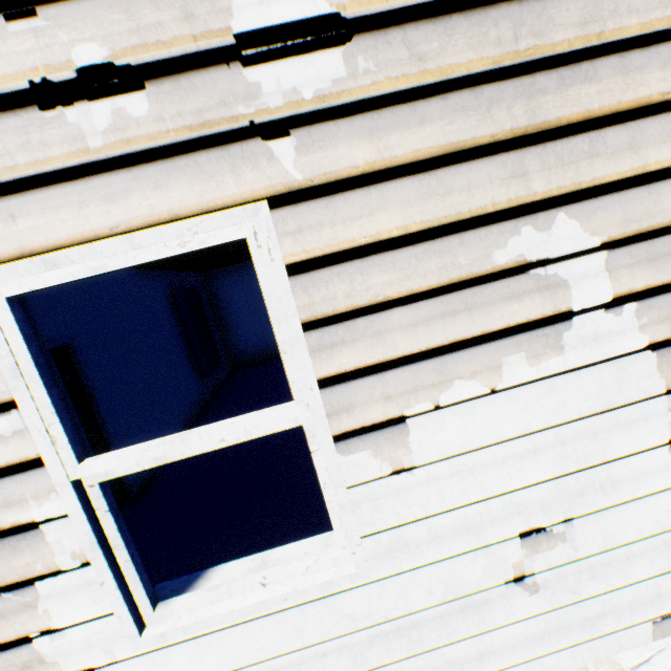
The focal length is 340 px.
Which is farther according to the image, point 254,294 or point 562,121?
point 254,294

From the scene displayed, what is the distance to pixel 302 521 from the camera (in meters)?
3.30

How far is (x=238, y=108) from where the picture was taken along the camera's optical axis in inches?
43.9

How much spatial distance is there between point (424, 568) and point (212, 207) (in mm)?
1725

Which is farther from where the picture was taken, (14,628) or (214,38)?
(14,628)

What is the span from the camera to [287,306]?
1.22 meters

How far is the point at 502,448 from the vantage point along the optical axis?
1432 mm

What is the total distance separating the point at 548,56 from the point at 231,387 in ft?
28.6

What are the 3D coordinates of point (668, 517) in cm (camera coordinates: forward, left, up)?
(158, -157, -86)

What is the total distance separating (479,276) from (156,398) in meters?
6.00

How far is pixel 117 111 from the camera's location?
108 centimetres

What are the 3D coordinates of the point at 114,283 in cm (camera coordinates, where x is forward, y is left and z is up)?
(551, 362, 85)

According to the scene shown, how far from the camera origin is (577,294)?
1348 mm

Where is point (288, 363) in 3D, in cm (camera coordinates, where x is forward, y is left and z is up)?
(127, 18, -10)

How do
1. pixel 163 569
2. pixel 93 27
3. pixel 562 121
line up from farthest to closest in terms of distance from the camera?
pixel 163 569 → pixel 562 121 → pixel 93 27

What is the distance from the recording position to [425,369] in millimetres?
1336

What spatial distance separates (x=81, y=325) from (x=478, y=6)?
517 centimetres

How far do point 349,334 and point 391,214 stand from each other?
47 centimetres

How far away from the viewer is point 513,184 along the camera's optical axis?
4.09 feet

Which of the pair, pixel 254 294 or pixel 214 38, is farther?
pixel 254 294

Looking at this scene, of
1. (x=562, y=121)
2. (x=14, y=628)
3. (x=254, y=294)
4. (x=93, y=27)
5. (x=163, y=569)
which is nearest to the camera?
(x=93, y=27)

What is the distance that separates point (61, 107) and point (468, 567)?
7.69 feet

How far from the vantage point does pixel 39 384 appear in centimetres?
119
